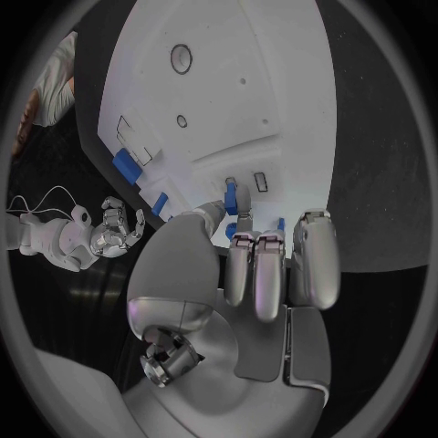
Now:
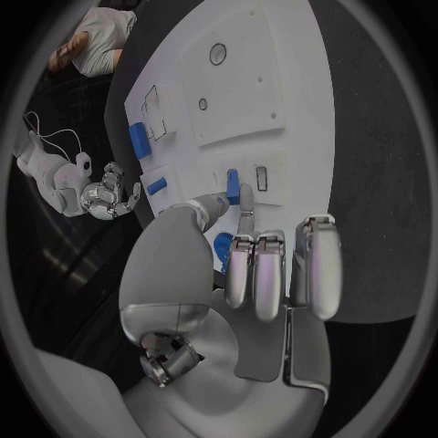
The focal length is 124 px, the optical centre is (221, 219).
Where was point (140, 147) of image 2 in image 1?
[130, 173]
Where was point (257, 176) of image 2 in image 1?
[256, 180]
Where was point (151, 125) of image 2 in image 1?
[134, 151]
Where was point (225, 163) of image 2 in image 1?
[222, 173]
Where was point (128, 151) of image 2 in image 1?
[118, 172]
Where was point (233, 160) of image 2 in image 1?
[229, 169]
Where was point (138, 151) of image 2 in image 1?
[129, 177]
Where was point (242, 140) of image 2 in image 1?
[234, 148]
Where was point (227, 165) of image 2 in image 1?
[224, 174]
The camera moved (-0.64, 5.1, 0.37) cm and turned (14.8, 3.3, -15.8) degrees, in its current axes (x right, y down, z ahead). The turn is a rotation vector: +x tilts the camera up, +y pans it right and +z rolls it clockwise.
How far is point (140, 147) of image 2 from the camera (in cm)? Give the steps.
In image 1: (130, 173)
Lens distortion: too large to triangulate
Depth by eye: about 20.7 cm
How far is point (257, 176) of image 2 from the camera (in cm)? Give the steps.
In image 1: (256, 180)
Lens distortion: too large to triangulate
Depth by eye: about 13.6 cm
